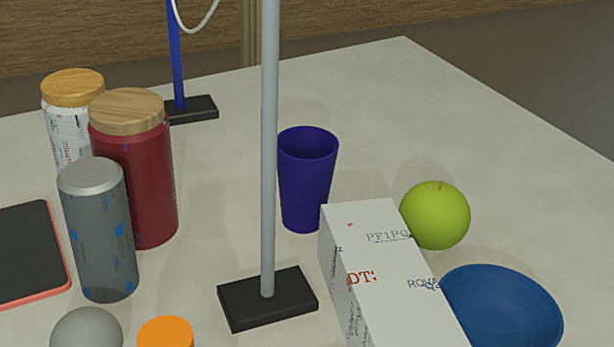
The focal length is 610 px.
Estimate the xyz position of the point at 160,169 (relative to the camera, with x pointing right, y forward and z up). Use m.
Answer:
(-0.138, 0.574, 0.004)

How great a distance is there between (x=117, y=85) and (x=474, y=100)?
223.9cm

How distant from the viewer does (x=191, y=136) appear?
799 millimetres

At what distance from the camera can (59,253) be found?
0.601 meters

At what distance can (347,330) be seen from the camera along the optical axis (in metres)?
0.528

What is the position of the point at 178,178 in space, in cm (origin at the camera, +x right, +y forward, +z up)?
(-15.3, 72.3, -0.6)

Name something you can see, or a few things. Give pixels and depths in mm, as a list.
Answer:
- box [392,307]: 484 mm
- ball [86,342]: 466 mm
- bowl [502,312]: 572 mm
- can [99,229]: 506 mm

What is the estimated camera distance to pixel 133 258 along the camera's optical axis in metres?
0.556

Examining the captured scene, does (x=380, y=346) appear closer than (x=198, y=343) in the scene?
Yes

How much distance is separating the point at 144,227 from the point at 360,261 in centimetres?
21.9

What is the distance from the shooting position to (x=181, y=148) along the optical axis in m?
0.776

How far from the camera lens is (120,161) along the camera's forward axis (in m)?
0.549

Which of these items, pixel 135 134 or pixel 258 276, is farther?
pixel 258 276

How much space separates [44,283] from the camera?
1.864 feet

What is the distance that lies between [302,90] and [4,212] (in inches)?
17.63

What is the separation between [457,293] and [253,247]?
20.7 cm

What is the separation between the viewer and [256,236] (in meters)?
0.648
